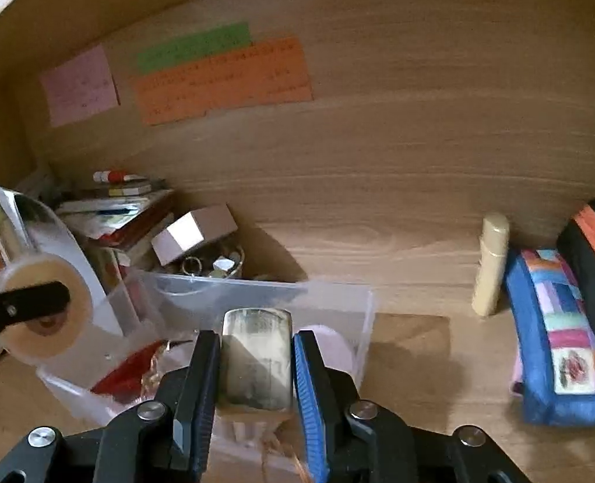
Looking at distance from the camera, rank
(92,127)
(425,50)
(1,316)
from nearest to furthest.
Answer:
(1,316) → (425,50) → (92,127)

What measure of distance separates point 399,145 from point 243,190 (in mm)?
178

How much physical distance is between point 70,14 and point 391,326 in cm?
41.3

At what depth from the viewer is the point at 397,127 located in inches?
12.51

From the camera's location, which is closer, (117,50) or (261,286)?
(261,286)

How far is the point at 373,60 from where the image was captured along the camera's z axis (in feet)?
0.956

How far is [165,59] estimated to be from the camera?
33.8 centimetres

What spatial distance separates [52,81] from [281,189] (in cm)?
36.7

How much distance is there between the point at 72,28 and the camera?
25.1 cm

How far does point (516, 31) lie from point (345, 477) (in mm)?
343

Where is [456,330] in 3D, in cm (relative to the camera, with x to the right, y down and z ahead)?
(15.9, 8.5, 32.3)

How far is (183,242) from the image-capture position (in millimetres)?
364

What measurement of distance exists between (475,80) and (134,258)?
0.389m

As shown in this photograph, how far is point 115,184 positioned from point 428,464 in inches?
17.49

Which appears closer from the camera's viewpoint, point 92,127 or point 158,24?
point 158,24

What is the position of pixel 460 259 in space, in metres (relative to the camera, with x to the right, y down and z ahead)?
(0.178, 0.018, 0.363)

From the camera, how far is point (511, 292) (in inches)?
11.34

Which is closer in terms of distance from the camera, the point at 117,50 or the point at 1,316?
the point at 1,316

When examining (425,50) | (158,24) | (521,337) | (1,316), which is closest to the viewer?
(1,316)

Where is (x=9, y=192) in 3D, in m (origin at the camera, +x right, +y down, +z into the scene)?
(-0.273, -0.051, 0.261)

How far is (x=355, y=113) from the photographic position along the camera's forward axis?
32.3 cm

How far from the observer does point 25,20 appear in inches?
6.85

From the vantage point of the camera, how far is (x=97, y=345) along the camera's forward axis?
0.981 ft
